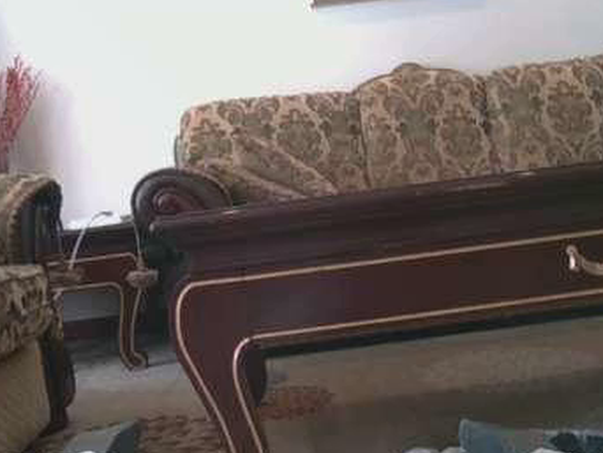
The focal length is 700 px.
[request] How far do you reckon pixel (127, 71) is from the table at pixel (491, 240)? (in m)
[reply] 2.41 meters
[request] Estimate how far from the lens the table at pixel (491, 240) is. (in m)
[reply] 1.07 meters
[request] For this image, determine the depth of pixel (290, 164). (in m)
[reply] 2.43 meters
[request] What is the distance between the camera and pixel (187, 157)? (in m)
[reply] 2.83 meters
[request] Range to pixel (251, 212)? (in m)
[reply] 1.00 meters
[request] Determine the distance from pixel (187, 157) to pixel (251, 212). (in m)
[reply] 1.89 meters
[request] Camera distance of pixel (558, 180)? (in m)
[reply] 1.04 meters
[request] What's the distance to pixel (147, 332) from the camera position? (in m)
[reply] 2.70 meters
